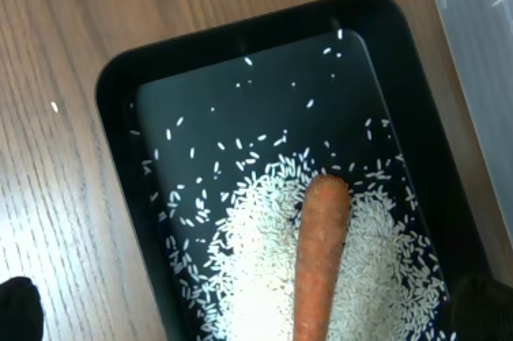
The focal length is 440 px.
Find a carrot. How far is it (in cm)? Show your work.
Position in the image: (327, 197)
Opposite edges: (296, 278), (335, 284)
Apparent size = √((335 − 296)² + (284 − 278)²) = 39 px
Physical size ≈ 2.4 cm
Distance = focal length × physical size ÷ apparent size = 440 × 2.4 ÷ 39 = 27.1 cm
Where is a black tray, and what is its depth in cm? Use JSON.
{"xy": [173, 79], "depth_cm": 28.0}
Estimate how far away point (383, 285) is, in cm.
28.5
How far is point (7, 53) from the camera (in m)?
0.271
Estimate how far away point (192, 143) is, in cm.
27.8
